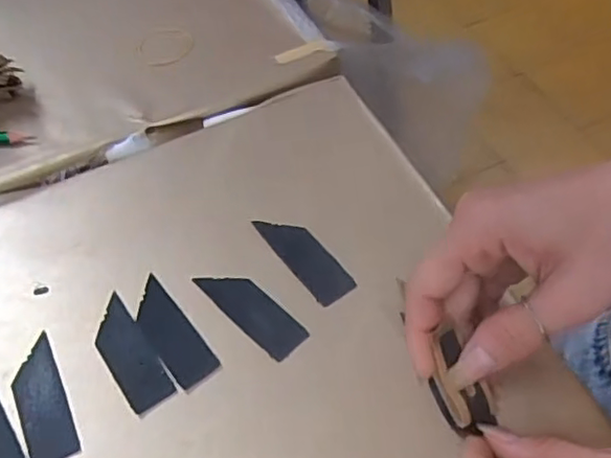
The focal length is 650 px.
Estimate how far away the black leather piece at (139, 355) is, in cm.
32.3
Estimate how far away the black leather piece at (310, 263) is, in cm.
35.1
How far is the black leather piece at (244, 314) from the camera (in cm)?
33.5
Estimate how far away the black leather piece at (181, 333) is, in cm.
33.0
